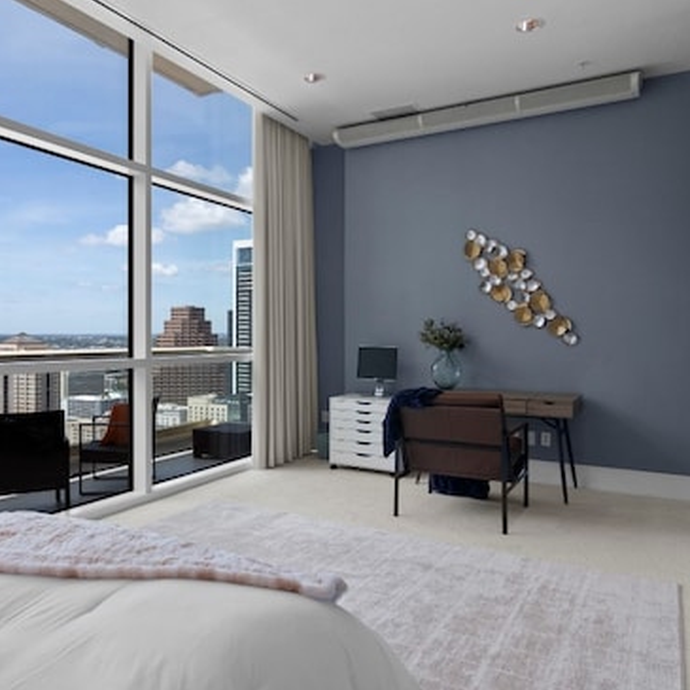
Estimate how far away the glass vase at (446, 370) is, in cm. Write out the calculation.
Opposite edges: (446, 351), (446, 389)
Actual size ≈ 32.0 cm
Size in the image = 389 - 351 = 38 px
Focal length ≈ 630 px
Depth = focal length * actual size / size in the image = 630 * 32.0 / 38 = 530.5 cm
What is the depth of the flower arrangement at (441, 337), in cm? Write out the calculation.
Opposite edges: (421, 328), (466, 344)
Actual size ≈ 40.2 cm
Size in the image = sqrt((466 - 421)^2 + (344 - 328)^2) = 48 px
Depth = focal length * actual size / size in the image = 630 * 40.2 / 48 = 527.6 cm
